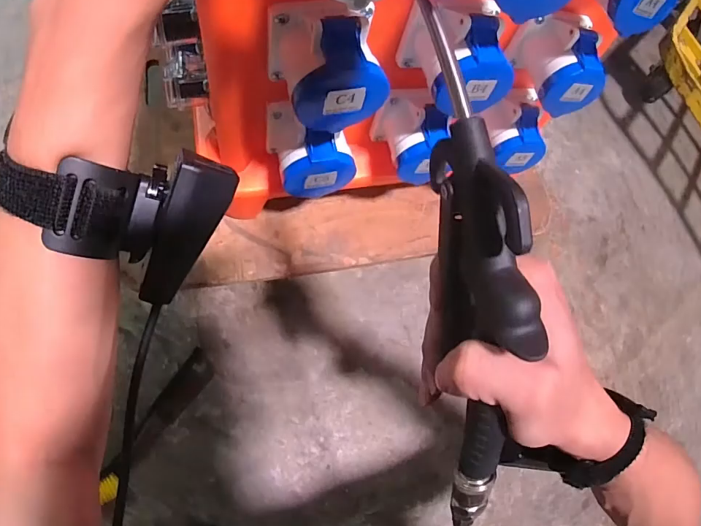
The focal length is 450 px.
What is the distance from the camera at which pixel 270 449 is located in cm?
56.5

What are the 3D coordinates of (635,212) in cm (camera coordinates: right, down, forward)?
(63.8, -8.7, 83.7)

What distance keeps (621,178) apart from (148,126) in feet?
3.076

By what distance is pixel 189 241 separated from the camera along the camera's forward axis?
19.1 cm

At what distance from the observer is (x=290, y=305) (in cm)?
62.0

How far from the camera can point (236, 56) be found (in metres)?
0.287

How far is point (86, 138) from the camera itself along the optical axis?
13.1cm

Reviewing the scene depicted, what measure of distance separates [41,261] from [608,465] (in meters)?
0.301

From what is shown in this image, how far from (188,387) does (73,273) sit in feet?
1.464

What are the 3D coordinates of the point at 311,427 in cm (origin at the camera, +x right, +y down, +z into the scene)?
(-4.4, 22.4, 58.6)

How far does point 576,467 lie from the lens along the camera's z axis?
21.5 cm

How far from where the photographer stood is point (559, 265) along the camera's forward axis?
72.1 cm

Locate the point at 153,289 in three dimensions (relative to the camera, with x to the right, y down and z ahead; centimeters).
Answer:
(-9.0, 1.4, 19.2)

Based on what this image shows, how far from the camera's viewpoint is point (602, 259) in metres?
0.773

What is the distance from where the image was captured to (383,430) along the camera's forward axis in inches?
23.94
